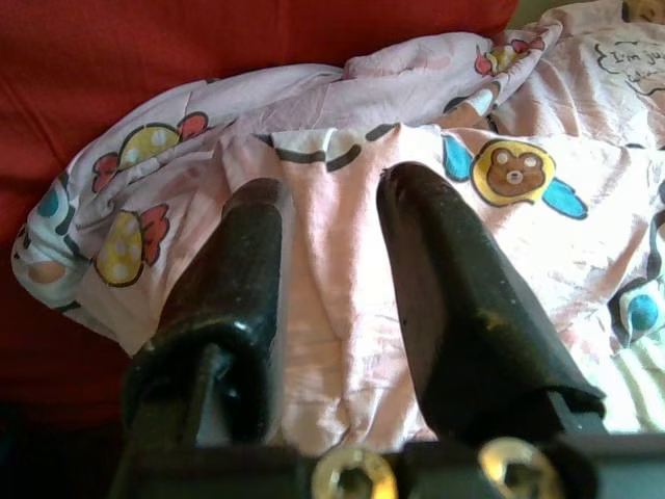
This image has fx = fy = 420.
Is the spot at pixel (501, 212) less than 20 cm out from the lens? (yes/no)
No.

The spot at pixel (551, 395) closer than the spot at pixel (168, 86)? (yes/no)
Yes.

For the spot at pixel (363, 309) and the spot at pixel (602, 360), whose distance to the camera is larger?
The spot at pixel (602, 360).

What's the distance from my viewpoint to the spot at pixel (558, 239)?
33.2 cm.

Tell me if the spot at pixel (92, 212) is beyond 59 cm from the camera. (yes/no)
No.

